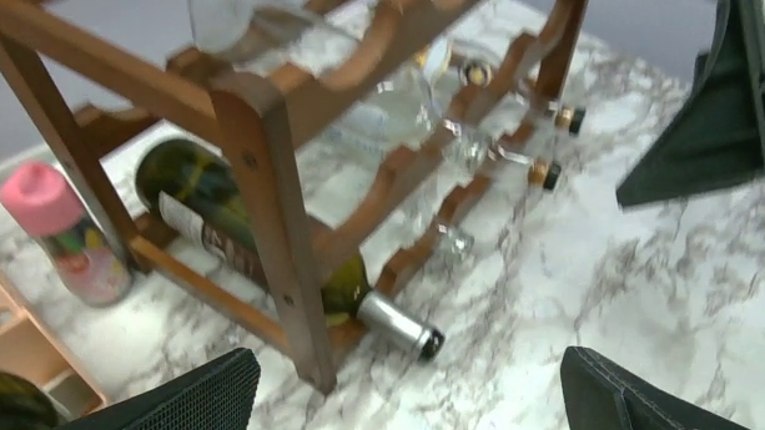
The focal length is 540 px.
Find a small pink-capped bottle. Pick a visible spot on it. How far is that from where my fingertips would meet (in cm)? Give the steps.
Where the fingertips would meet: pixel (407, 360), depth ≈ 14.9 cm
Small pink-capped bottle: pixel (41, 203), depth ≈ 36.5 cm
Forward = object depth - fingertip depth = 36.5 - 14.9 = 21.6 cm
Right of the fingertips ≈ -26.1 cm
Down from the fingertips ≈ -7.9 cm
Distance = sqrt(forward^2 + right^2 + down^2) = sqrt(21.6^2 + (-26.1)^2 + (-7.9)^2) = 34.8 cm
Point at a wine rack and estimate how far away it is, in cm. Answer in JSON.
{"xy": [229, 105], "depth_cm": 21.7}
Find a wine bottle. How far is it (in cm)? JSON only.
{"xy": [185, 178], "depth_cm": 44.9}
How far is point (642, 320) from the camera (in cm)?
48.6
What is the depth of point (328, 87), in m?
0.252
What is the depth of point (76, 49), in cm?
26.1
